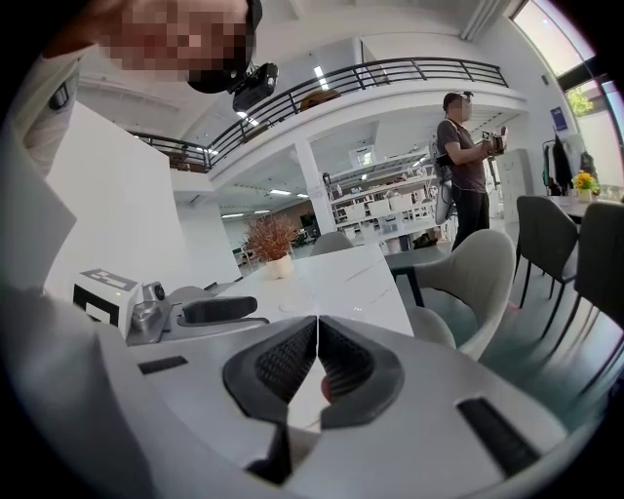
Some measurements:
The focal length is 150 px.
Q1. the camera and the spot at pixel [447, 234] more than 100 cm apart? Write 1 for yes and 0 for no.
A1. 1

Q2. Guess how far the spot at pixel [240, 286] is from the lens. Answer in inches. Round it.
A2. Its depth is about 25 in.

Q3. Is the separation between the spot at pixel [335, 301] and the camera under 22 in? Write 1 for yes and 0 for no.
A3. 1

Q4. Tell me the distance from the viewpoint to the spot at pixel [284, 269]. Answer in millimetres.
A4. I'd say 585 mm.

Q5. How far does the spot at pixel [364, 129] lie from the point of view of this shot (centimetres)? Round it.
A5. Looks like 254 cm.

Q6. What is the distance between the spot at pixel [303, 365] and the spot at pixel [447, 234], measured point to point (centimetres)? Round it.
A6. About 316 cm, straight-line.

